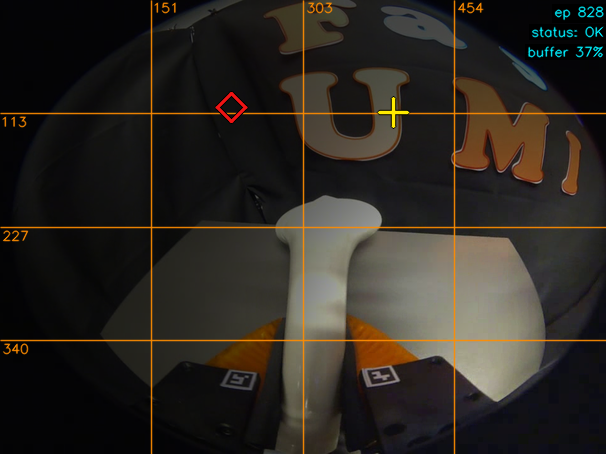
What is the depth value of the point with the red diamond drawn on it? ~56.9 cm
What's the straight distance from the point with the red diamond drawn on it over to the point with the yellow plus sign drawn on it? ~52.0 cm
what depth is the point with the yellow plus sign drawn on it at ~41.9 cm
